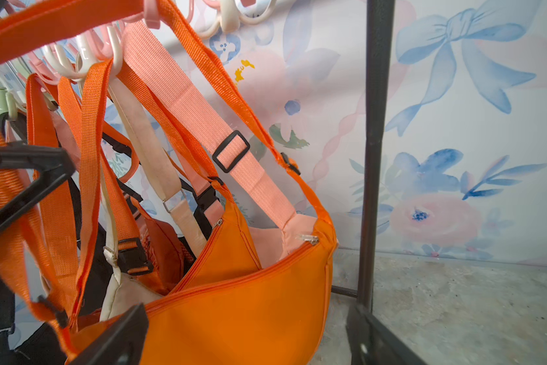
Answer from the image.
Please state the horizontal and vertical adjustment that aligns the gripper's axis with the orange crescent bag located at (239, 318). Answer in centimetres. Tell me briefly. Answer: It's 1.6 centimetres left and 17.8 centimetres down.
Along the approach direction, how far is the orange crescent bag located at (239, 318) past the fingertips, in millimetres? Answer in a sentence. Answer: To be level with the orange crescent bag located at (239, 318), the gripper must still advance 126 millimetres.
